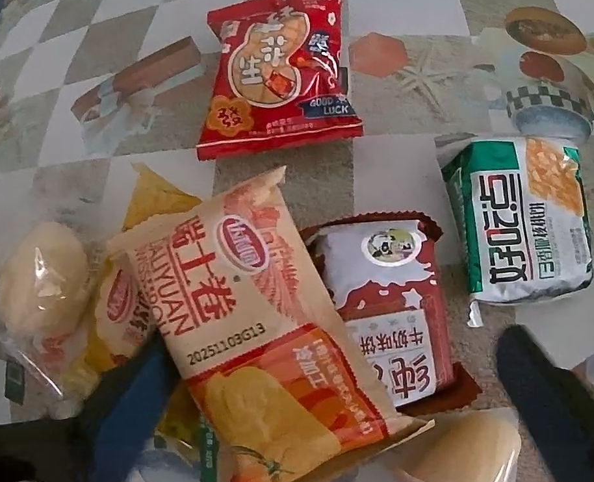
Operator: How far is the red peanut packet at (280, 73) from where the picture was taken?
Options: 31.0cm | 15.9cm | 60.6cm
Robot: 15.9cm
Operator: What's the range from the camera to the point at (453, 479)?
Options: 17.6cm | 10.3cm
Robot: 10.3cm
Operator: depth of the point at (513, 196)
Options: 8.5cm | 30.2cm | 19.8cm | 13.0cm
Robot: 13.0cm
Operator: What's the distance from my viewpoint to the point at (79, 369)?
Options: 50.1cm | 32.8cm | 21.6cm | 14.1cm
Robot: 14.1cm
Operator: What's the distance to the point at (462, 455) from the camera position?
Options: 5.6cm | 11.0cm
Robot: 11.0cm
